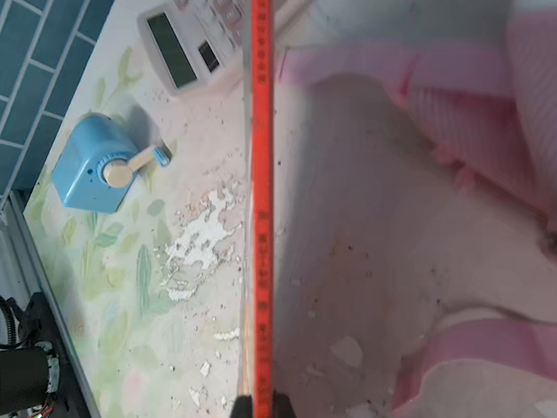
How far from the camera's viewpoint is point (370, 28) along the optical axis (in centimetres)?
25.0

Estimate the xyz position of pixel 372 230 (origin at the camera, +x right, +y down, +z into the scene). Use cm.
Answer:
(5.9, 1.3, 22.8)

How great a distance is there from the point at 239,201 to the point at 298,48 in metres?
0.124

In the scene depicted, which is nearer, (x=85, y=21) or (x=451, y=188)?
(x=451, y=188)

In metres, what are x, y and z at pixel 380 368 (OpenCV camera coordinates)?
(0.060, 0.090, 0.213)

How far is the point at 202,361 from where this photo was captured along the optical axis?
289mm

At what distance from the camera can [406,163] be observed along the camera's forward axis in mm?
223

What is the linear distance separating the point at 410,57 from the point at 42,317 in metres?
0.484

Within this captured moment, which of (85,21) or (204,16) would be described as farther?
(85,21)

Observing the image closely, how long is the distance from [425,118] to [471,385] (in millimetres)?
131

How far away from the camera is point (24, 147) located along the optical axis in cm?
53.8

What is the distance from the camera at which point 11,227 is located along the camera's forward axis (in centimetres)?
53.8

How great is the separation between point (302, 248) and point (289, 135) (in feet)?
0.272

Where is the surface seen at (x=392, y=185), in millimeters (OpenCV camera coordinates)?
(71, -14, 225)

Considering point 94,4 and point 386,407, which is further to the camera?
point 94,4

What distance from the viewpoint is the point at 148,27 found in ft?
1.075

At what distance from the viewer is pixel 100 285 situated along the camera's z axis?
0.385 metres

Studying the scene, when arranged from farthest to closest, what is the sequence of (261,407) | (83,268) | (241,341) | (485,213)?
(83,268), (241,341), (485,213), (261,407)

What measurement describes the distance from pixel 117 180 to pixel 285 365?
23.2 cm

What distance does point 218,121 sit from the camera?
0.319 meters

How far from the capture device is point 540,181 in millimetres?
147

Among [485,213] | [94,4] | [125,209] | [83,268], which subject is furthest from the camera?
[94,4]

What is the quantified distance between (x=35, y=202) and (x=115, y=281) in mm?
250
